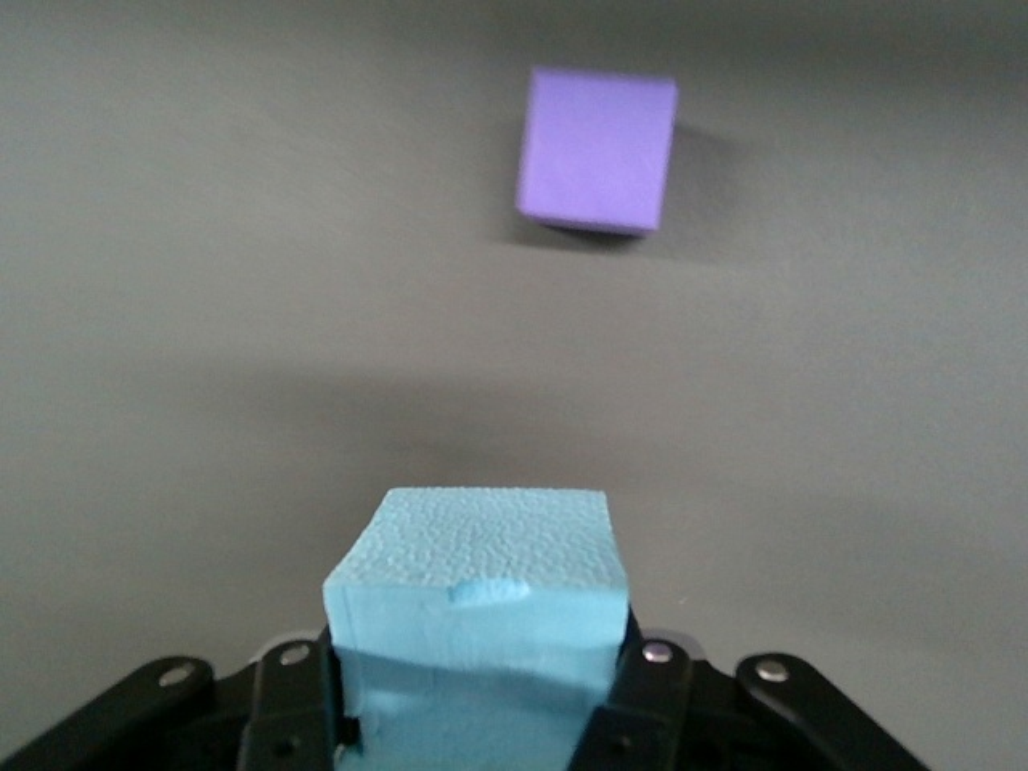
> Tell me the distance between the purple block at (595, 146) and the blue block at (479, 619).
~21.7 cm
